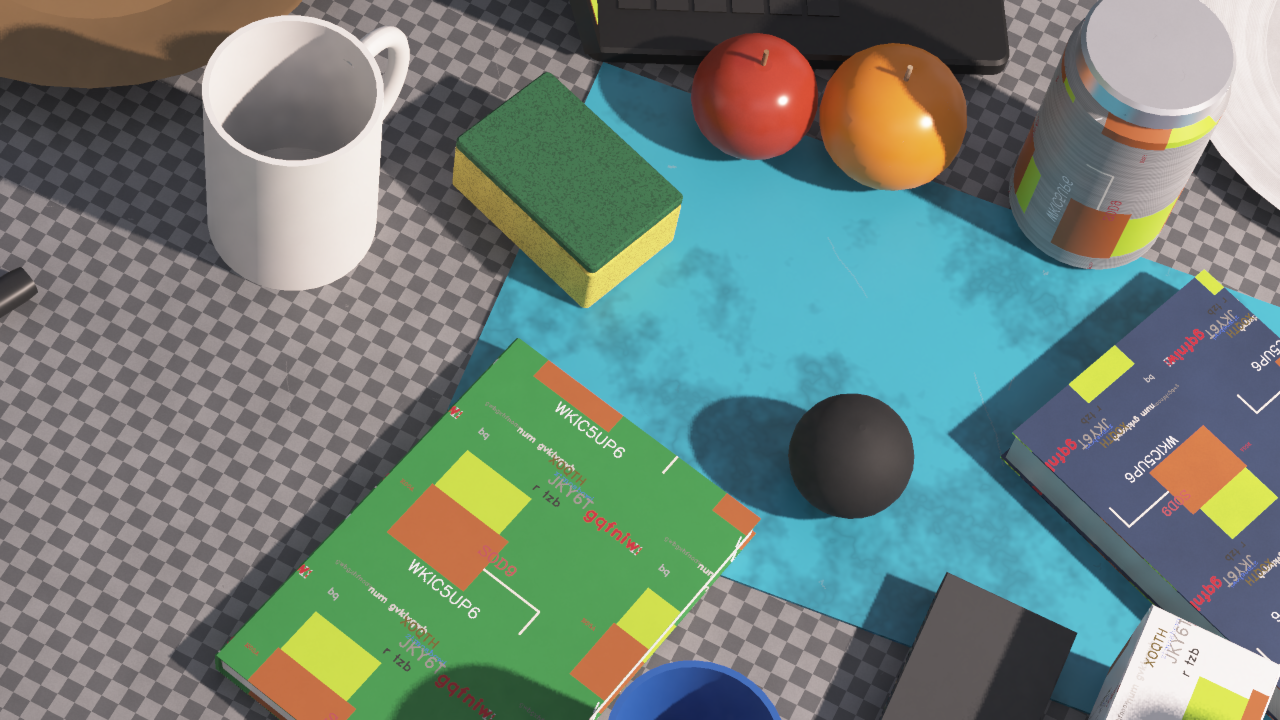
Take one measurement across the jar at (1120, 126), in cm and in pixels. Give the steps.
Real size ≈ 7.6 cm
Edges: (1045, 94), (1197, 159)
Apparent size = √((1197 − 1045)² + (159 − 94)²) = 165 px
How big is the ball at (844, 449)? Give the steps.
Real size ≈ 5.6 cm
Edges: (807, 412), (895, 500)
Apparent size = √((895 − 807)² + (500 − 412)²) = 124 px
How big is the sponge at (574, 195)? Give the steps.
Real size ≈ 10.1 cm
Edges: (488, 114), (644, 262)
Apparent size = √((644 − 488)² + (262 − 114)²) = 215 px
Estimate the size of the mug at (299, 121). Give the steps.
Real size ≈ 13.2 cm
Edges: (280, 289), (312, 17)
Apparent size = √((312 − 280)² + (289 − 17)²) = 274 px
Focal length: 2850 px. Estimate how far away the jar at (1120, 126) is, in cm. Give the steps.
Distance = focal length × real size ÷ apparent size = 2850 × 7.6 ÷ 165 = 131.3 cm
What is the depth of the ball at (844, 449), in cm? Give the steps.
Distance = focal length × real size ÷ apparent size = 2850 × 5.6 ÷ 124 = 128.7 cm
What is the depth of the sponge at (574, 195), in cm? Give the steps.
Distance = focal length × real size ÷ apparent size = 2850 × 10.1 ÷ 215 = 133.9 cm
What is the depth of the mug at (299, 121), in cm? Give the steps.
Distance = focal length × real size ÷ apparent size = 2850 × 13.2 ÷ 274 = 137.3 cm
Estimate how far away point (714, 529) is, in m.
1.275
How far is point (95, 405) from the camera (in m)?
1.291
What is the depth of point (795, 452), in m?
1.276
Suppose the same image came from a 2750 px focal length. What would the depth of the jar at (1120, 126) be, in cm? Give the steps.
Distance = focal length × real size ÷ apparent size = 2750 × 7.6 ÷ 165 = 126.7 cm
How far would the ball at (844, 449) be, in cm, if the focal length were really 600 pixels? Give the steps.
Distance = focal length × real size ÷ apparent size = 600 × 5.6 ÷ 124 = 27.1 cm
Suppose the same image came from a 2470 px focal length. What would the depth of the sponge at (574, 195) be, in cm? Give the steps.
Distance = focal length × real size ÷ apparent size = 2470 × 10.1 ÷ 215 = 116.0 cm
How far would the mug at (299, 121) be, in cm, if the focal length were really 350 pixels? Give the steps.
Distance = focal length × real size ÷ apparent size = 350 × 13.2 ÷ 274 = 16.9 cm
